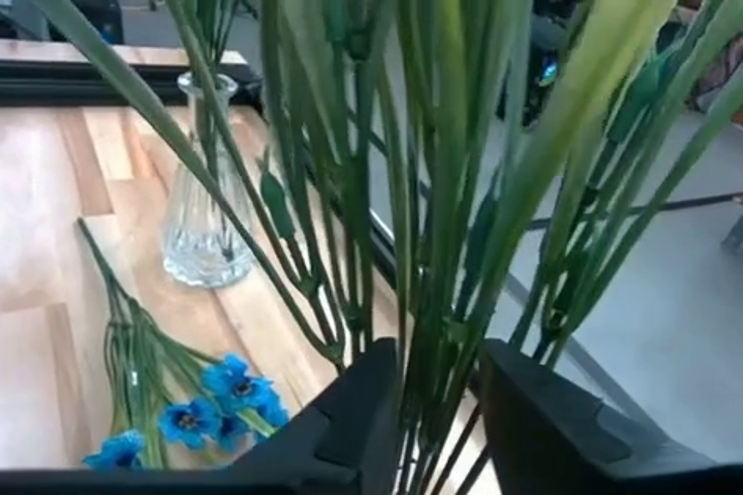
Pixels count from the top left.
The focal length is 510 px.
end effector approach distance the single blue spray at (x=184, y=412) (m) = 0.12
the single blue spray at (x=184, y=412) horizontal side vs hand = left
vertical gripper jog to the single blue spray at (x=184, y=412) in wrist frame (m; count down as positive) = 0.10
